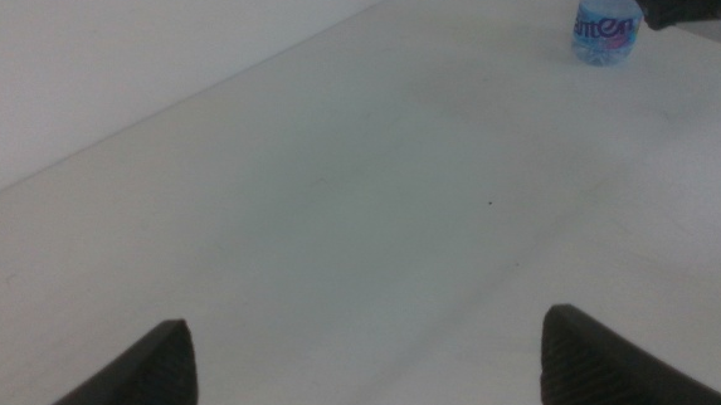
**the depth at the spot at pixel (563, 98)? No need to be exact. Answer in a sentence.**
The camera is separated from the spot at pixel (563, 98) by 58 cm.

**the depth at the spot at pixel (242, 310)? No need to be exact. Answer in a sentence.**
The image puts the spot at pixel (242, 310) at a depth of 43 cm.

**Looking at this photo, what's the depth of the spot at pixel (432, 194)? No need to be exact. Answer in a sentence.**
The camera is separated from the spot at pixel (432, 194) by 50 cm.

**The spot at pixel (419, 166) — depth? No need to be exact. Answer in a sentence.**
From the viewpoint of this photo, the spot at pixel (419, 166) is 53 cm away.

